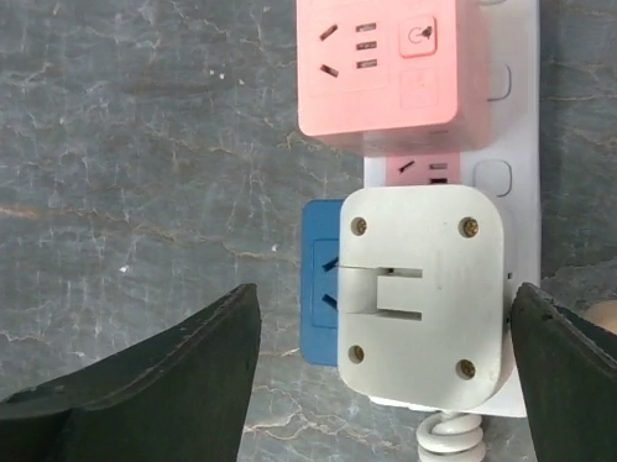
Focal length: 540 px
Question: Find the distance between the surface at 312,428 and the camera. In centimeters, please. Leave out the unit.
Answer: 29.1

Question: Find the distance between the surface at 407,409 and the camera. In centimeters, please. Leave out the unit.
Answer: 26.8

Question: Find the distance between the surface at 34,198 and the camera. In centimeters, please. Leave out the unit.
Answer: 38.0

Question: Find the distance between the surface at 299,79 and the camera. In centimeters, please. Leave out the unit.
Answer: 19.5

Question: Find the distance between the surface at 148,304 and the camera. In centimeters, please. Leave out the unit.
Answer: 33.9

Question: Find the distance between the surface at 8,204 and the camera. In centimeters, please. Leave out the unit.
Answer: 39.0

